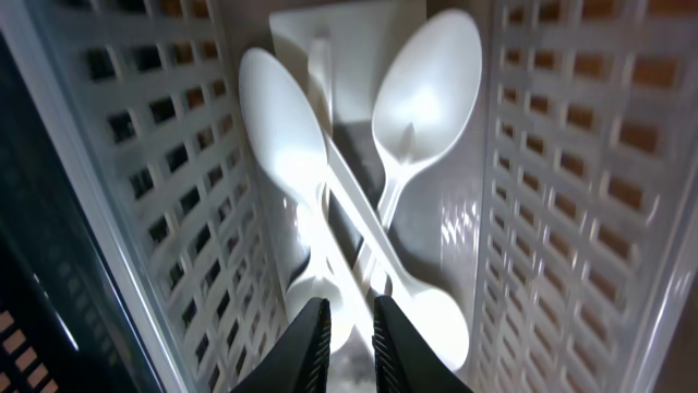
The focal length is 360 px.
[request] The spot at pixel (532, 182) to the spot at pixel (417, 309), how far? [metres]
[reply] 0.093 metres
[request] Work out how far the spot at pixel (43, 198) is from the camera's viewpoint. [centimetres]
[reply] 16.1 centimetres
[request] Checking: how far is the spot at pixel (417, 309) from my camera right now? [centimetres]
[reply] 18.3 centimetres
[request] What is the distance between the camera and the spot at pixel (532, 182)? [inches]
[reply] 4.8 inches
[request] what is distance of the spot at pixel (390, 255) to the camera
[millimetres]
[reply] 169 millimetres
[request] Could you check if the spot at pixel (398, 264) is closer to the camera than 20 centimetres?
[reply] yep
